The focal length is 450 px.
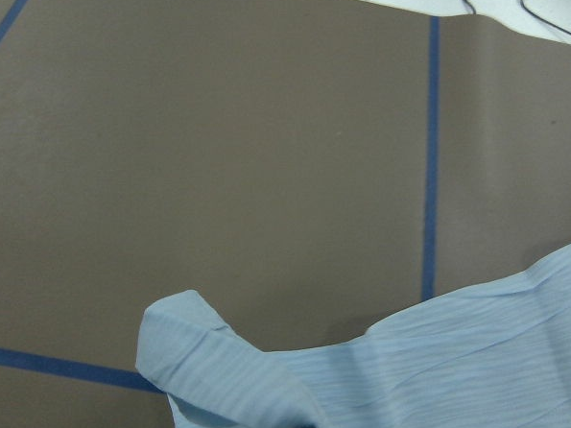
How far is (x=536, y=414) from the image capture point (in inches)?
12.12

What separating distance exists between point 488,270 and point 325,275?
13.4 centimetres

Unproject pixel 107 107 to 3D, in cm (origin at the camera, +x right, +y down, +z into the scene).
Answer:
(-15.4, -9.2, 38.7)

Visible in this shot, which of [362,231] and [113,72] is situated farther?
[113,72]

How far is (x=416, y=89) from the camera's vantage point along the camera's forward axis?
437 mm

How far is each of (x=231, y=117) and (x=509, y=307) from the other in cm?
27.6

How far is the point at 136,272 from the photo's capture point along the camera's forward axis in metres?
0.32

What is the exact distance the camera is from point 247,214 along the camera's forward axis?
355mm

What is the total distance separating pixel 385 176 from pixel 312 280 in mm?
118

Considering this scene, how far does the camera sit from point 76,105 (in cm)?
38.5

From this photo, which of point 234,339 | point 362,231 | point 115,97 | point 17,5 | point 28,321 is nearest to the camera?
point 234,339

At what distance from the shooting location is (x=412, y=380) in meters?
0.31

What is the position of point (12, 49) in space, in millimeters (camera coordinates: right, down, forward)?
(-247, -149, 405)

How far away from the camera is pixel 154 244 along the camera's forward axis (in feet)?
1.10

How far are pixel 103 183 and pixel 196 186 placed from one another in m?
0.07

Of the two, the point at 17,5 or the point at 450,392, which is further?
the point at 17,5

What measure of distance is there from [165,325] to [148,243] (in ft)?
0.37

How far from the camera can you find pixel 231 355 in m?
0.21

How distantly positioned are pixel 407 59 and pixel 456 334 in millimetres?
278

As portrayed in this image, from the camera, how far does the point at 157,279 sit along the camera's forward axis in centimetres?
32.4

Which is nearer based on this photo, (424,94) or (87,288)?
(87,288)

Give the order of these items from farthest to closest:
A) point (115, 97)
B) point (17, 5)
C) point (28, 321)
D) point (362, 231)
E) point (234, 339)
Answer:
point (17, 5) > point (115, 97) > point (362, 231) > point (28, 321) > point (234, 339)

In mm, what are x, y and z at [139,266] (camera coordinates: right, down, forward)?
(-107, 38, 327)
